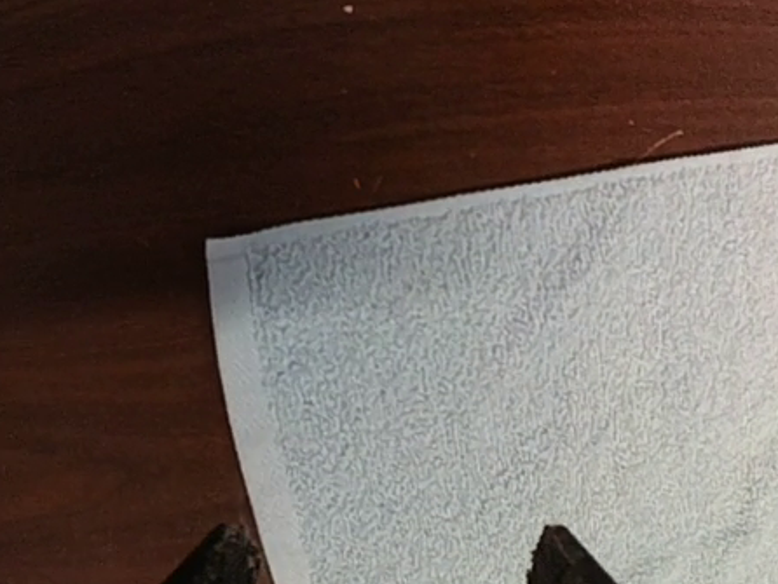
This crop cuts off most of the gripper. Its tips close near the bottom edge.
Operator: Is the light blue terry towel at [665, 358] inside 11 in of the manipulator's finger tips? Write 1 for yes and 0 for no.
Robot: 1
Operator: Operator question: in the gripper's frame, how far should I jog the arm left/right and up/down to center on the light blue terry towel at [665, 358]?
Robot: right: 3.9 in; down: 1.0 in
